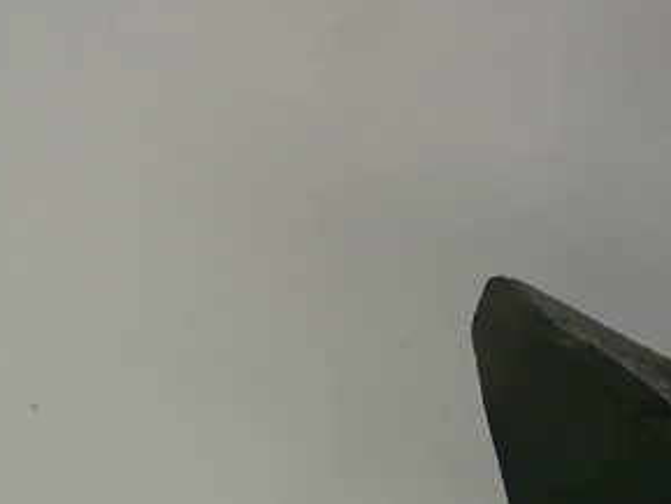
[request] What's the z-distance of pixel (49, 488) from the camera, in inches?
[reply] 15.5 in
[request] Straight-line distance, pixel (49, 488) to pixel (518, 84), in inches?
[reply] 9.9 in
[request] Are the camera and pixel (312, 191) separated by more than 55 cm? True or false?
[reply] false
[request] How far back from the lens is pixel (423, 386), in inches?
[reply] 14.9 in
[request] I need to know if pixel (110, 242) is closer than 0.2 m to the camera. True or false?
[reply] false
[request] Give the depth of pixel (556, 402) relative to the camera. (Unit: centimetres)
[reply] 12.4 cm
